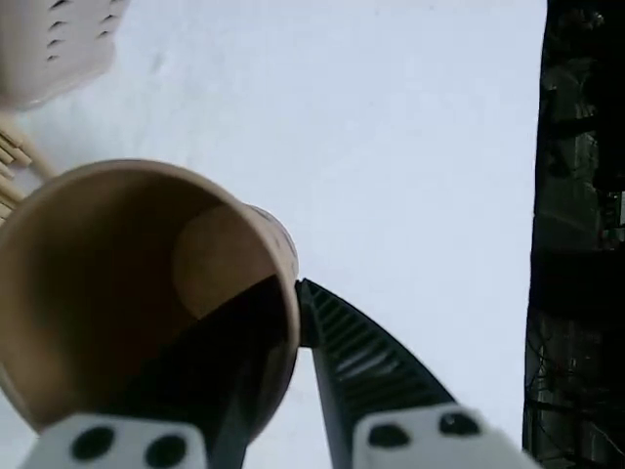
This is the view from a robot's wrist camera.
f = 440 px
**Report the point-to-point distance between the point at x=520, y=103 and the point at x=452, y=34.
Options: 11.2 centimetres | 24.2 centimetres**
11.2 centimetres

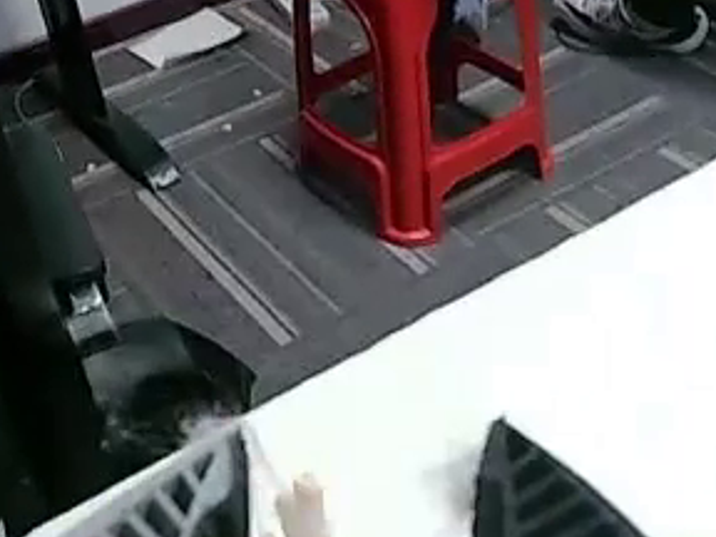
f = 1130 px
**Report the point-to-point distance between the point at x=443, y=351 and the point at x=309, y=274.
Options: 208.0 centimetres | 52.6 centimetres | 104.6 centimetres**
104.6 centimetres

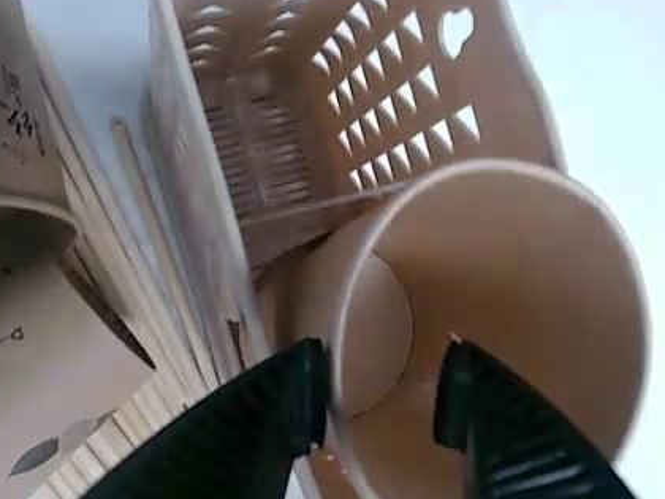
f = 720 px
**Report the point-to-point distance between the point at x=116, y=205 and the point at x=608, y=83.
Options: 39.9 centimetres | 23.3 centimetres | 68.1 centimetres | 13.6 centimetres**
23.3 centimetres

